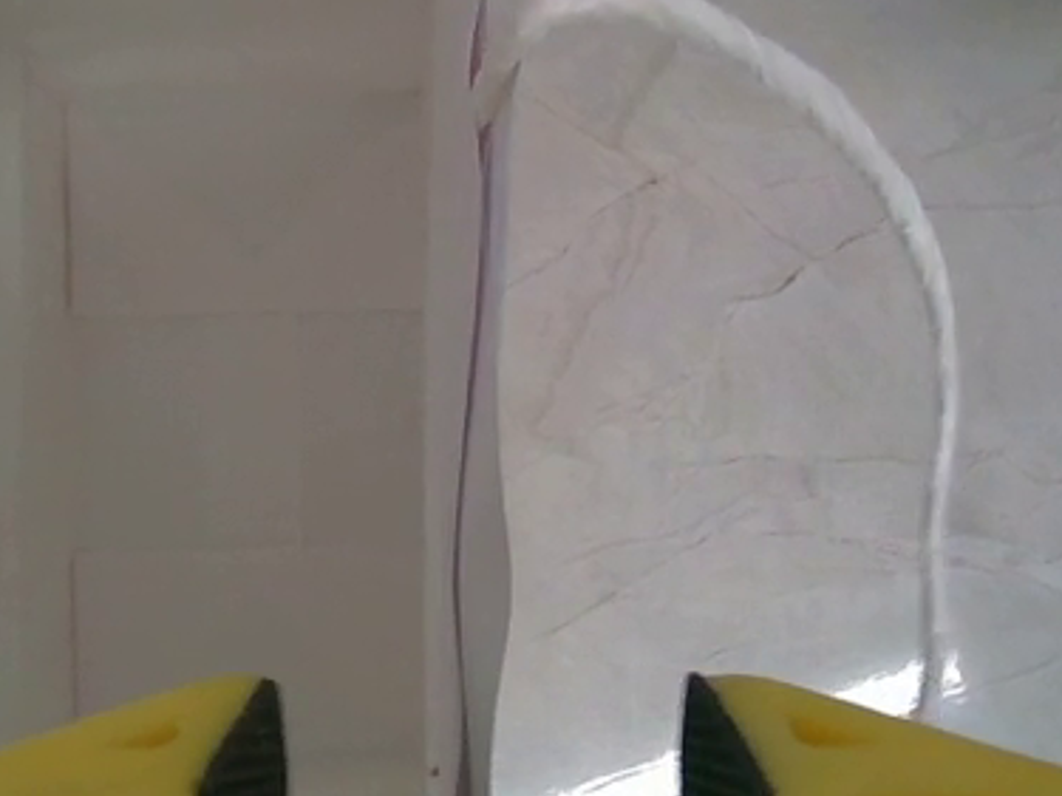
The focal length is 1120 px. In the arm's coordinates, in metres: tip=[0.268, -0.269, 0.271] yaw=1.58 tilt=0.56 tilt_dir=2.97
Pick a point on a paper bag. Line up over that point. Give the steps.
Paper bag: at (236, 366)
Where the gripper would land: (386, 507)
Error right in the picture ≈ -0.046 m
Error up in the picture ≈ 0.043 m
Picture right, in the arm's axes = (cos(yaw), sin(yaw)) = (cos(1.58), sin(1.58)) = (-0.009, 1.000)
Picture up, in the arm's axes = (-sin(yaw), cos(yaw)) = (-1.000, -0.009)
Move = error right * picture right + error up * picture up = -0.046 * (-0.009, 1.000) + 0.043 * (-1.000, -0.009) = (-0.043, -0.046) m
Goal = tip + move = (0.268, -0.269) + (-0.043, -0.046) = (0.225, -0.315) m
Length of the move = sqrt((-0.043)^2 + (-0.046)^2) = 0.063 m
Lined up before the move (within 0.02 m)? 0.063 >= 0.02, so no
